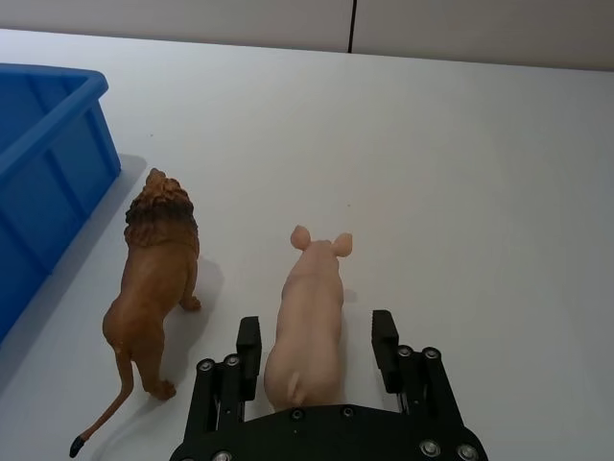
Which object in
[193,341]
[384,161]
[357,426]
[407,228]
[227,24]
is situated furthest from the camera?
[227,24]

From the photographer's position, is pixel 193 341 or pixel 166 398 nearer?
pixel 166 398

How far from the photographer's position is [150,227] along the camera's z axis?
0.555 ft

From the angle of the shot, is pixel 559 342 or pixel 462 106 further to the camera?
pixel 462 106

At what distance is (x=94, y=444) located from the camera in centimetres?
16.2

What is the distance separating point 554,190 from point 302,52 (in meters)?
0.32

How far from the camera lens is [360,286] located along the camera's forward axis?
0.23m

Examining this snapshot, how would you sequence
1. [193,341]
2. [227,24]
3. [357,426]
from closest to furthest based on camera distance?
[357,426]
[193,341]
[227,24]

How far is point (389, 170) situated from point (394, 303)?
0.432 ft

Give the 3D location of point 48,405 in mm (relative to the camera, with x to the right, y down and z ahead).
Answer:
(-118, 80, 171)

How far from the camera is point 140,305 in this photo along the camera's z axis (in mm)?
152

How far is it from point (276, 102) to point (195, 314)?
24.8cm

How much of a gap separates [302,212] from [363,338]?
105 mm

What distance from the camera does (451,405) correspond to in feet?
0.41

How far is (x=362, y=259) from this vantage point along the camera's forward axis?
24.3 centimetres

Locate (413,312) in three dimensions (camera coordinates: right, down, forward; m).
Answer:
(0.061, 0.047, 0.215)

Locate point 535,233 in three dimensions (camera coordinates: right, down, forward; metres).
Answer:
(0.162, 0.002, 0.264)

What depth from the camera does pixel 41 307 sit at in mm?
206

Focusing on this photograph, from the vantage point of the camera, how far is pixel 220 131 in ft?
1.12

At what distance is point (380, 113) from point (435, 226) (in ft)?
0.51

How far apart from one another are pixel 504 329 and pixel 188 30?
0.48 metres

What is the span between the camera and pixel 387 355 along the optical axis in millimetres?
148

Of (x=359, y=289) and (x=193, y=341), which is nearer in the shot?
(x=193, y=341)
